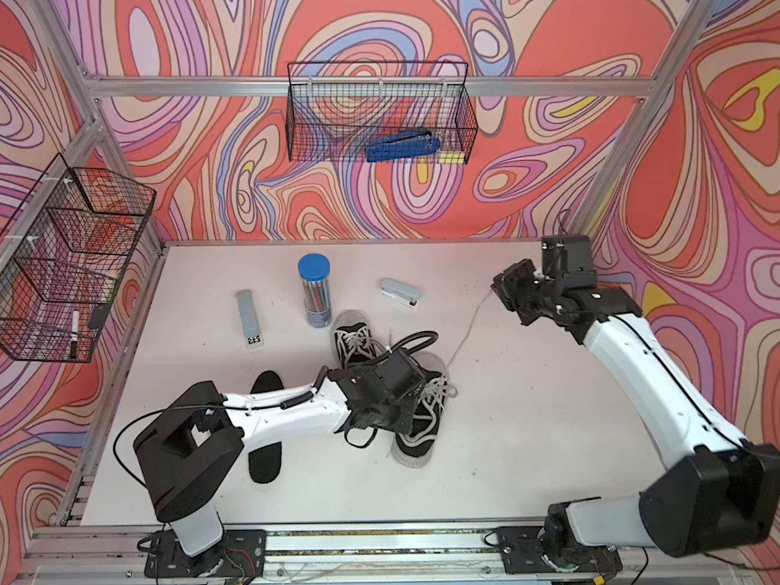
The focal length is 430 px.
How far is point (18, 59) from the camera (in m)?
0.749
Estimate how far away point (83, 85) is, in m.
0.884
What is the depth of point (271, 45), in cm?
87.6
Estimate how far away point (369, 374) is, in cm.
67.2
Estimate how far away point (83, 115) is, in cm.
92.6
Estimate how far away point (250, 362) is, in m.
0.984
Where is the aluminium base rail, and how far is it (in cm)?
(355, 569), 74.0 cm
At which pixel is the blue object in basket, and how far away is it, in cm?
(423, 143), 88.2 cm
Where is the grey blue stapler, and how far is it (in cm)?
(406, 295), 106.4 cm
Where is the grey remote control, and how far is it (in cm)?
(251, 324), 97.6 cm
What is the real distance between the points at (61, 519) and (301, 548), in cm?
47.0
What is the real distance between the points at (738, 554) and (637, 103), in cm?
88.1
